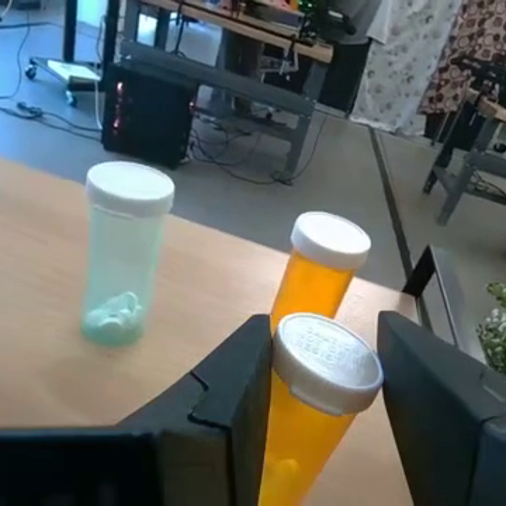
Toward the orange bottle at (312, 274): must the pale green bottle at (122, 253) shift left or right in the frame?
Right.
So the gripper opens to 0.42 inches. Is the pale green bottle at (122, 253) too wide for it? Write 1 for yes and 0 for no.
1
